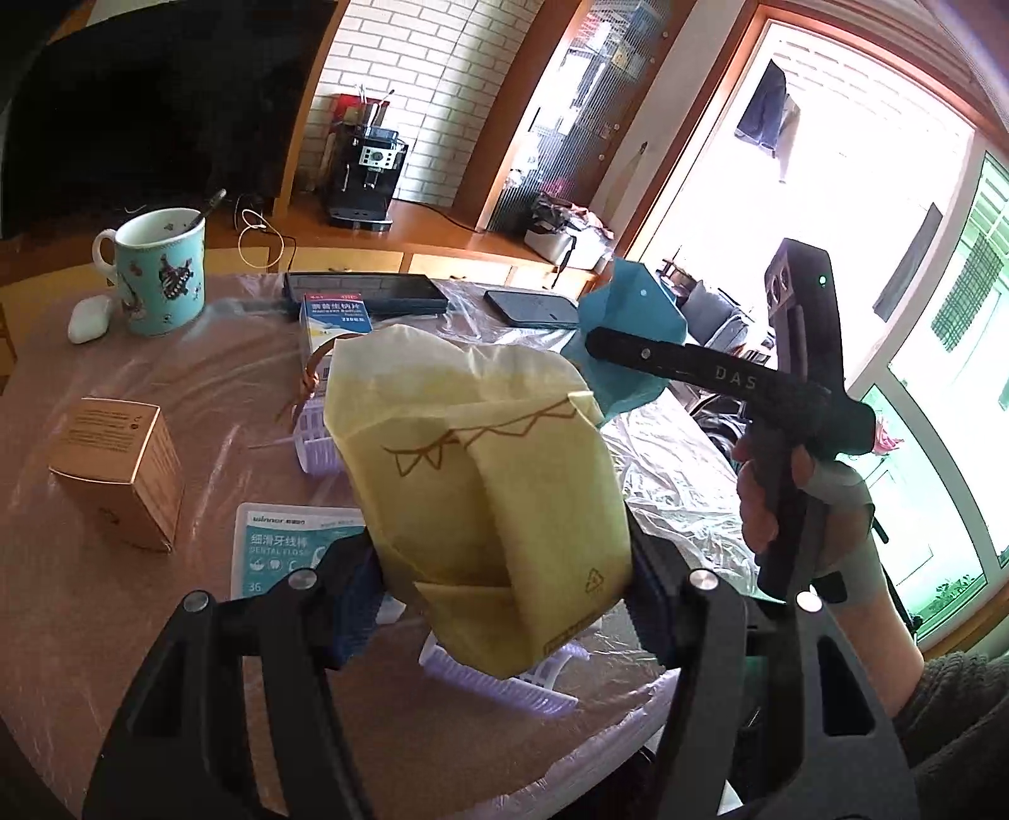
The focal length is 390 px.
Input: The yellow paper-like bag @ (474, 453) width? Give it in centimeters. Answer in JSON.
Output: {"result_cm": 5.8}
Input: Depth estimate for the yellow paper-like bag @ (474, 453), please. Give it in centimeters. Answer in JSON.
Output: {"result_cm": 7.7}
